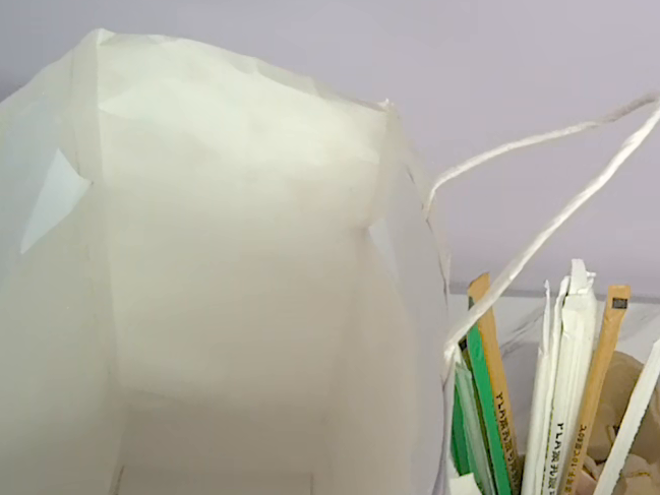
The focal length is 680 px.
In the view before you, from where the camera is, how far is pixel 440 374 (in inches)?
8.05

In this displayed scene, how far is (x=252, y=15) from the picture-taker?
0.505 m

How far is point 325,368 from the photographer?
408 mm

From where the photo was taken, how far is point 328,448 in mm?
436

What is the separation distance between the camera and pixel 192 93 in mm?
315

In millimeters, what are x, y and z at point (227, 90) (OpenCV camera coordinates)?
(-36, -59, 313)

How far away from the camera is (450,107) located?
21.70 inches

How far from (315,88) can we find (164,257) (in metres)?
0.110

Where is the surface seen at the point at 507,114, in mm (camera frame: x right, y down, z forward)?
(146, -104, 559)

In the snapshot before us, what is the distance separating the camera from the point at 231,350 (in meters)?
0.403

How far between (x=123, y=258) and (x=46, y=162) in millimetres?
93

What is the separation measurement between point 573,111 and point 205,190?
349 millimetres

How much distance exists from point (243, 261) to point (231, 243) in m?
0.011

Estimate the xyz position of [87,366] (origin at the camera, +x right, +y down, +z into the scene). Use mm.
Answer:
(-102, 53, 360)

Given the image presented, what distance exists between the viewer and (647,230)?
0.650 metres

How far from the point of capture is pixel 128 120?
322 mm
